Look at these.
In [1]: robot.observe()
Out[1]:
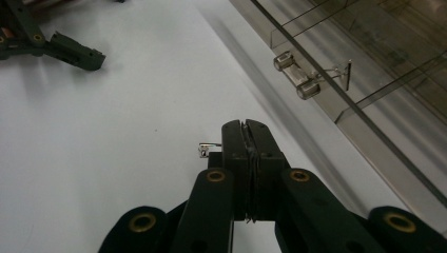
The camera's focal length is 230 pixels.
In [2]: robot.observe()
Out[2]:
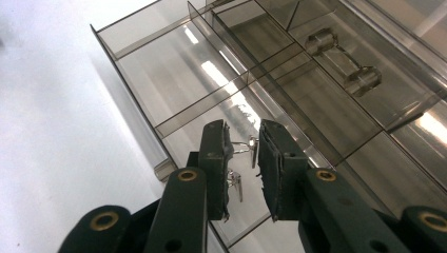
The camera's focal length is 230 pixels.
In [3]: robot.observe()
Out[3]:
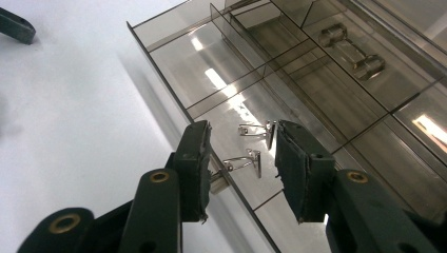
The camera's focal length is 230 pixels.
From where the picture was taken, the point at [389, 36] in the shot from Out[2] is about 8.2 cm away.
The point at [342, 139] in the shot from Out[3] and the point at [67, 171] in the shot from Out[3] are 21.6 cm apart.
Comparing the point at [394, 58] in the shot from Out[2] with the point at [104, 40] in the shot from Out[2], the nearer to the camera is the point at [394, 58] in the shot from Out[2].
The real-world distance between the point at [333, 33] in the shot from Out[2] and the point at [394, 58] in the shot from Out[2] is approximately 2.7 cm.
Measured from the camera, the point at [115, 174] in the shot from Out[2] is 16.0 cm away.
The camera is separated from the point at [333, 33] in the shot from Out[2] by 9.9 cm.
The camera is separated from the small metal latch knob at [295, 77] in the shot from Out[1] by 14.1 cm.
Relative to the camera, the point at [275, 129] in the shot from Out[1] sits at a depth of 17.3 cm.
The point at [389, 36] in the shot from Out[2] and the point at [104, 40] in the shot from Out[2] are 15.4 cm apart.
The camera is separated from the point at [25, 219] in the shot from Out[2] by 14.5 cm.
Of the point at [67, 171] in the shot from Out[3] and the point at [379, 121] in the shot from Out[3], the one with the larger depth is the point at [379, 121] in the shot from Out[3].
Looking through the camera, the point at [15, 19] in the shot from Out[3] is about 20.1 cm away.
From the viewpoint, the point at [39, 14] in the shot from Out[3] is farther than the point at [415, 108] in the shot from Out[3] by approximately 4.9 cm.
